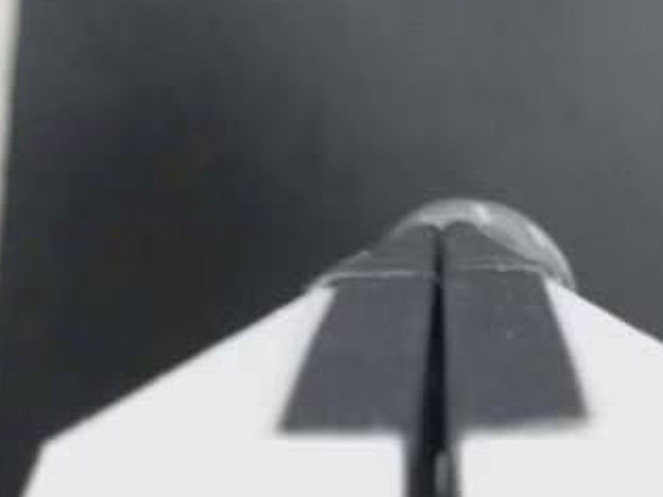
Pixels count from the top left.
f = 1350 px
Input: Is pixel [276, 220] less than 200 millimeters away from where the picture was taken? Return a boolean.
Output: False
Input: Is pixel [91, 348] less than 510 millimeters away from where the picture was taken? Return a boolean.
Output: True
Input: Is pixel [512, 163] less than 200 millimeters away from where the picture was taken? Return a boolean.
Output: False
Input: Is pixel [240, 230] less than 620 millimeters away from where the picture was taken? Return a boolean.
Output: True
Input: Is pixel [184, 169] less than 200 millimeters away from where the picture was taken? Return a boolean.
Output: False
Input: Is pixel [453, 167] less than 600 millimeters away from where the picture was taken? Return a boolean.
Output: True
